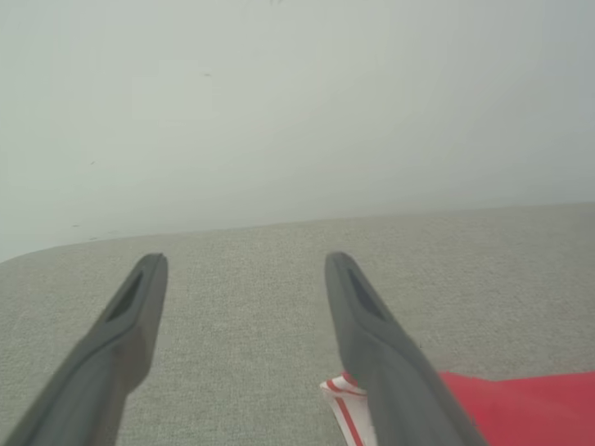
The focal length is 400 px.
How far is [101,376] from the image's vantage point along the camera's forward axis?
0.069 metres

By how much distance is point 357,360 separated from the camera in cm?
8.1

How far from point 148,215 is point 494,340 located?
0.566 m

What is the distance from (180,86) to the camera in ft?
1.923

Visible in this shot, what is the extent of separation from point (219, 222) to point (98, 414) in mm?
640

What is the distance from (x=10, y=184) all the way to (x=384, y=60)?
2.080ft

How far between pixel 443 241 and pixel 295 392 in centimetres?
24.6

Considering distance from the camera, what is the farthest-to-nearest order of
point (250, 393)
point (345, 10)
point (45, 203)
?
point (45, 203), point (345, 10), point (250, 393)

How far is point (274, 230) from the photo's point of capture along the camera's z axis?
477 mm

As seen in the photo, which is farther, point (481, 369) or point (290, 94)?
point (290, 94)

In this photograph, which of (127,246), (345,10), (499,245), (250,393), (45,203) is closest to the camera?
(250,393)

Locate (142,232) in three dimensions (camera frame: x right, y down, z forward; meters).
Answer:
(-0.277, 0.015, 0.696)

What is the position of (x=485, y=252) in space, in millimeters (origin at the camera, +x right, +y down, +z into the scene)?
(180, 28, 399)

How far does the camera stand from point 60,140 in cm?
60.6

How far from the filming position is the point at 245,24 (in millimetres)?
558

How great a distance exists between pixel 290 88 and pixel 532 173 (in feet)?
1.432

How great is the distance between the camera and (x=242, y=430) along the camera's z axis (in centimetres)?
23.2

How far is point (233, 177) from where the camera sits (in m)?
0.659

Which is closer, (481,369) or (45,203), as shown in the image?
(481,369)

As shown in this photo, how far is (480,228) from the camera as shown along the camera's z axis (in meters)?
0.449

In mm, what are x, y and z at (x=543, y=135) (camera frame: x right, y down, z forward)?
(396, -142, 680)

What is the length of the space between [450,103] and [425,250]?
331 millimetres

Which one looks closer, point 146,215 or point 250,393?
point 250,393
